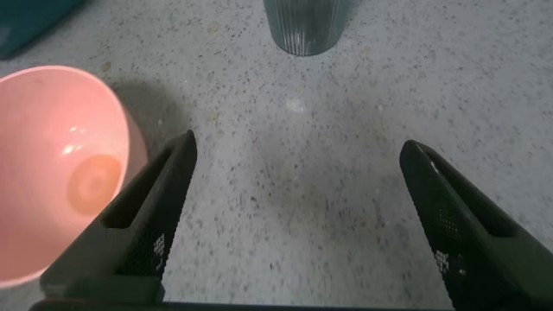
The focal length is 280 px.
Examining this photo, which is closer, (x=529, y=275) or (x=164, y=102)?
(x=529, y=275)

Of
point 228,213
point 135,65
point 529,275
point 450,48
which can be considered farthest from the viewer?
point 135,65

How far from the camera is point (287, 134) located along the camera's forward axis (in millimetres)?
245

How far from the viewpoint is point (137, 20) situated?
0.979 ft

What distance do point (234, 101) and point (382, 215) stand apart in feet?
0.525

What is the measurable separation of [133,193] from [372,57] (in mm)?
243

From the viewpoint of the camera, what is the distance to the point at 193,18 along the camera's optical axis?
0.958ft

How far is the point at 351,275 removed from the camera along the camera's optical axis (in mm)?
206

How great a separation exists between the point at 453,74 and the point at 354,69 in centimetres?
8.6

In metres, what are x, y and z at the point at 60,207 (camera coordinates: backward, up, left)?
(-0.232, -0.041, 0.180)

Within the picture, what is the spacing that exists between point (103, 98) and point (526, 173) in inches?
12.94

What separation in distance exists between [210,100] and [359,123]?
13.7 centimetres

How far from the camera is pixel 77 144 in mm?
241

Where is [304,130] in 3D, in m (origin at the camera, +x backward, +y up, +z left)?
(-0.245, 0.025, -0.026)

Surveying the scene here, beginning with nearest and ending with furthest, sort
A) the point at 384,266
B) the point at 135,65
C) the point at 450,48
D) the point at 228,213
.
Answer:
the point at 384,266, the point at 228,213, the point at 450,48, the point at 135,65

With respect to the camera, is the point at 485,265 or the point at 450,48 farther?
the point at 450,48

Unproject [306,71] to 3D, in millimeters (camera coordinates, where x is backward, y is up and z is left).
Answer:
(-261, 81, -30)

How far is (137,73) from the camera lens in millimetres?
277

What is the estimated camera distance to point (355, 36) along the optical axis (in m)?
0.268

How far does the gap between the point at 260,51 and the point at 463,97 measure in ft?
0.613

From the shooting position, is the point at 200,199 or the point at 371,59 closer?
the point at 200,199

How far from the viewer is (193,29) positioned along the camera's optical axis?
11.32 inches

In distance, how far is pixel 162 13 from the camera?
0.298m
